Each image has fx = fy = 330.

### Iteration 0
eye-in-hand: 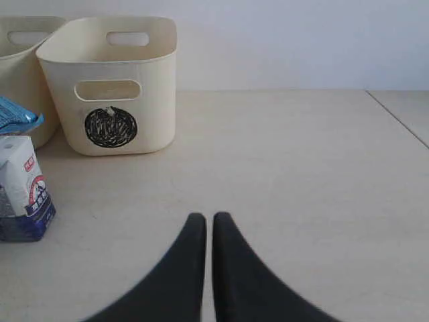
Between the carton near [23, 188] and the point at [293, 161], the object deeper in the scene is the point at [293, 161].
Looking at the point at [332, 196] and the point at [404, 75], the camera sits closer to the point at [332, 196].
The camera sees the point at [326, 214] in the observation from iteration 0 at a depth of 387 millimetres.

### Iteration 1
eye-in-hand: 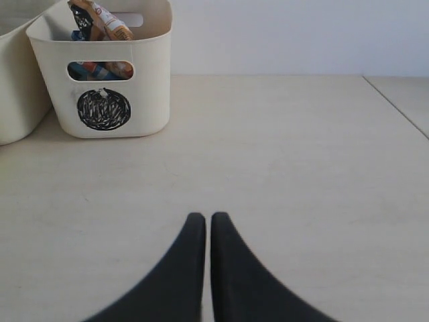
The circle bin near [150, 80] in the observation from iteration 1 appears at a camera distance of 427 millimetres.
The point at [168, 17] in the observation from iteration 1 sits 533 millimetres from the camera.
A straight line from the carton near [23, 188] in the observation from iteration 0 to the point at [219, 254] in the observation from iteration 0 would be 292 millimetres long.
